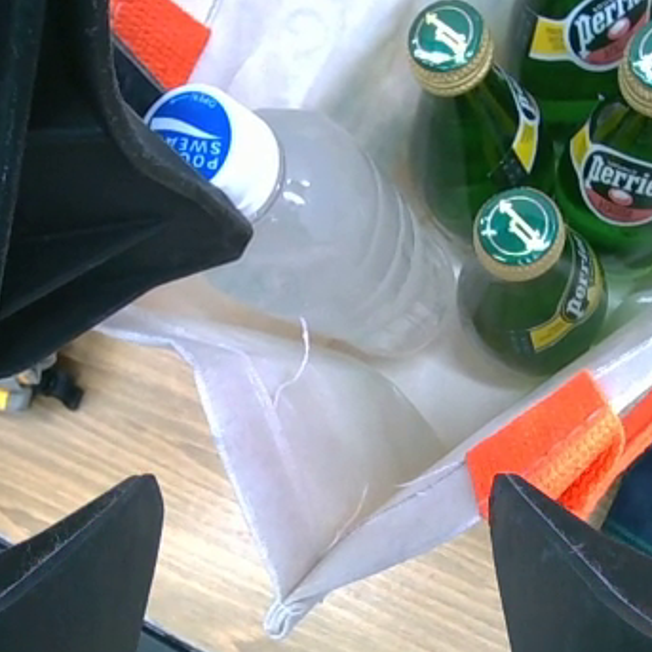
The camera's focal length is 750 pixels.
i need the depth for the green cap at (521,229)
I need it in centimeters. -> 23.2 cm
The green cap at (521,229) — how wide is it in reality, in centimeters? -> 2.6 cm
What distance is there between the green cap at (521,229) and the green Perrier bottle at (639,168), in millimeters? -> 75 mm
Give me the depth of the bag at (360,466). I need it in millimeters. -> 256 mm
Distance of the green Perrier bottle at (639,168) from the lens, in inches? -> 10.8 in
